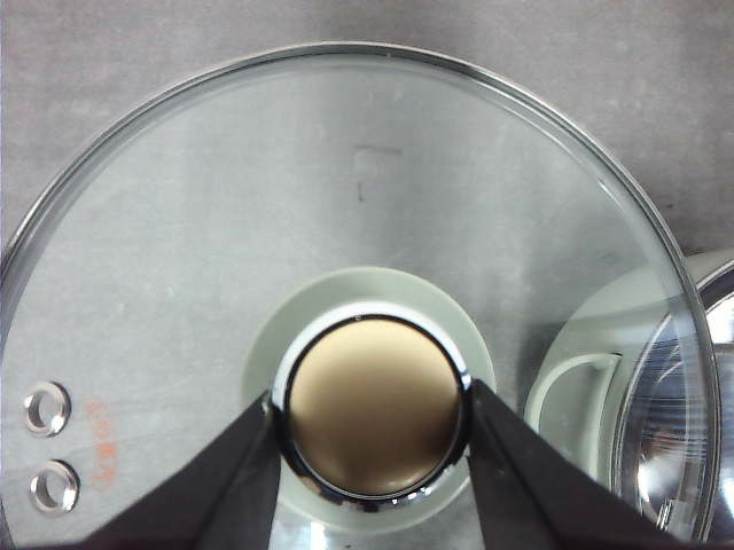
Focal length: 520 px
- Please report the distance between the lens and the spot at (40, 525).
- about 35.7 cm
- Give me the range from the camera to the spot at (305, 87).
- about 41.1 cm
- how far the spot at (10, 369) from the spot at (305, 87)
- about 30.0 cm
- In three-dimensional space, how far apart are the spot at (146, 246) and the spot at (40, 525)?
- about 20.5 cm
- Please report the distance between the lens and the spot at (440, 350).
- about 9.9 cm
